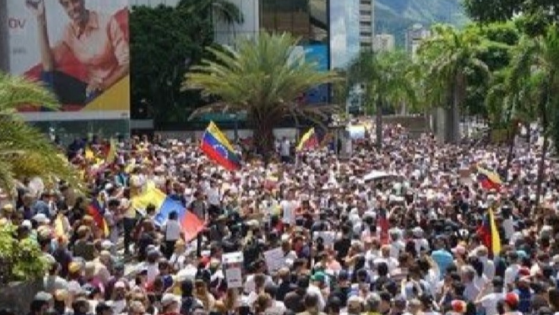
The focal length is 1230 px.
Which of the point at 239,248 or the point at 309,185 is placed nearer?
the point at 239,248

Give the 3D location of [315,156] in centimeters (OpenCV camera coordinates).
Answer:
(131, -4, 4484)

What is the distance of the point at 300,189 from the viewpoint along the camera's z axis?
29.3 meters

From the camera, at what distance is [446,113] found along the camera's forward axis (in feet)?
229

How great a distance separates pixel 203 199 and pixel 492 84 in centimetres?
2407

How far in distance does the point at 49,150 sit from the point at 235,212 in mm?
8030

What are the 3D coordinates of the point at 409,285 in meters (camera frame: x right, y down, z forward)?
(1.47, 1.44, 13.78)

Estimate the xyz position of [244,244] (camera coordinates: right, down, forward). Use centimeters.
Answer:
(-55, 136, 1928)

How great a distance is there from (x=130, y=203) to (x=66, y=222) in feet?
9.60

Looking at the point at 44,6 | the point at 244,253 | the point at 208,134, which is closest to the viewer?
the point at 244,253

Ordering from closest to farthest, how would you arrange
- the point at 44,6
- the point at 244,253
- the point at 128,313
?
the point at 128,313
the point at 244,253
the point at 44,6

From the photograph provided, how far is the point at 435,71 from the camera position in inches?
2453

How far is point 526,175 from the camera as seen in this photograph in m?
37.8

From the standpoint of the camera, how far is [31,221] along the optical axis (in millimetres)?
19220

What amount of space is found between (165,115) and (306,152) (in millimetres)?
21908

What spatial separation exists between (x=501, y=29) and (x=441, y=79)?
10999 mm

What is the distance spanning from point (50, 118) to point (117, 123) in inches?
129

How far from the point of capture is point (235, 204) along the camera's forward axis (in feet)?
84.0

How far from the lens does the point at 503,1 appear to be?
93.9 feet

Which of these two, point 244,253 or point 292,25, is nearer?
point 244,253

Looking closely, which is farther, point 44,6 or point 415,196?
point 44,6

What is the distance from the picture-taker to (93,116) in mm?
52708

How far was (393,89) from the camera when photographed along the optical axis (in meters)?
76.0
